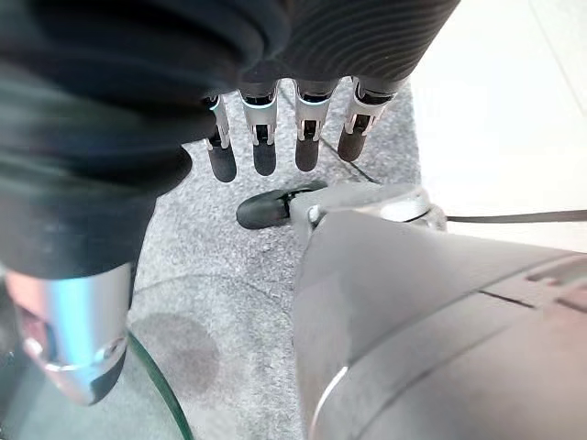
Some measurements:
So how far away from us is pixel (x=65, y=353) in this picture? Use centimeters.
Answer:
10.0 cm
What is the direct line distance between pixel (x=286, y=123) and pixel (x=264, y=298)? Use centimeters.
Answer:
38.0 cm
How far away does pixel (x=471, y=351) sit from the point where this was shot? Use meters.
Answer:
0.079 m
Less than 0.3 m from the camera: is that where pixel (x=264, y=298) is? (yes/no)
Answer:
no
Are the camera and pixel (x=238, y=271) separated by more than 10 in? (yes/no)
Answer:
yes
